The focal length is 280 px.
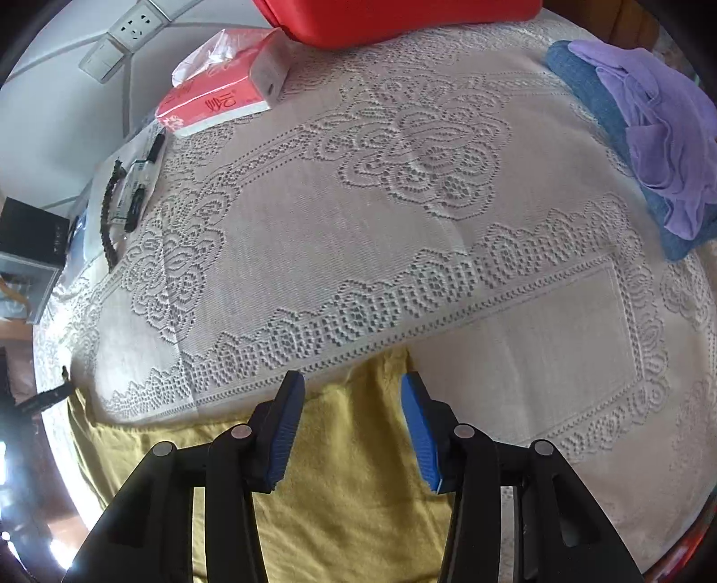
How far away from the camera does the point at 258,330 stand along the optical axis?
168 mm

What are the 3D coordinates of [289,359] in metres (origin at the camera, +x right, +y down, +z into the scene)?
(-0.039, 0.032, 0.162)

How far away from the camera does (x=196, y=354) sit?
179 mm

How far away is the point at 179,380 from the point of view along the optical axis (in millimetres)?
182

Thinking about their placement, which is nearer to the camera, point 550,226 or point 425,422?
point 425,422

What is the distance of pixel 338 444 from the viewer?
14.8 cm

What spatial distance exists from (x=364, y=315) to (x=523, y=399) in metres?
0.105

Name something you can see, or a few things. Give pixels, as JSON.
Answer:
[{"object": "purple cloth", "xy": [663, 148]}]

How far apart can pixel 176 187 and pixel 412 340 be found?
0.810 feet

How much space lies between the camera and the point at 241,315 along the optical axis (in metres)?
0.172

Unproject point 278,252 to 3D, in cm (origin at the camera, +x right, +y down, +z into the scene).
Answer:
(-4.8, -3.4, 17.1)

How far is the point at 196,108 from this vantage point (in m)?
0.168

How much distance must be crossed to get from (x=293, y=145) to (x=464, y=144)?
0.401 feet

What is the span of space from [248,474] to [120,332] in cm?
25.7

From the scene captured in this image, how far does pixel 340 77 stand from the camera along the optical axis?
178mm

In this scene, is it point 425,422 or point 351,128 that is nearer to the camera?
point 425,422

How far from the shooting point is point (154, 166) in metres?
0.216

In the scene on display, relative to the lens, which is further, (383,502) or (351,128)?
(351,128)
